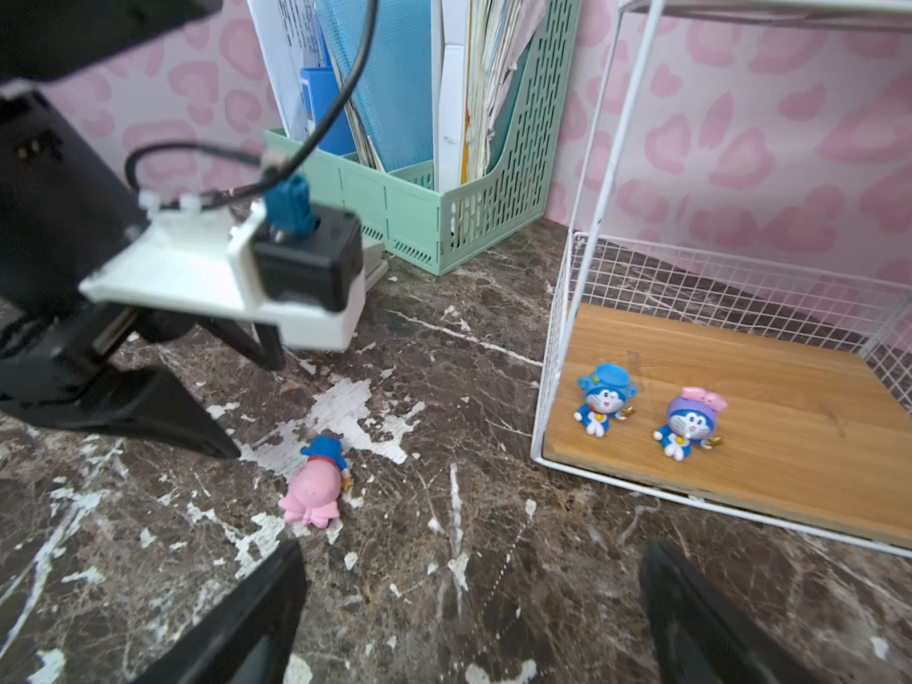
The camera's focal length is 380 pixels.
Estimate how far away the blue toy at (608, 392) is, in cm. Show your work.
Physical size ≈ 4.8 cm
Edges: (575, 419), (629, 376)
Size in the image = sqrt((629 - 575)^2 + (419 - 376)^2) = 69 px
Depth = focal length * physical size / size in the image = 380 * 4.8 / 69 = 26.4 cm
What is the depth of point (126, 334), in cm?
14.8
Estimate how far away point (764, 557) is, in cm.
23.1
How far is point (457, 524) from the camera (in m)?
0.23
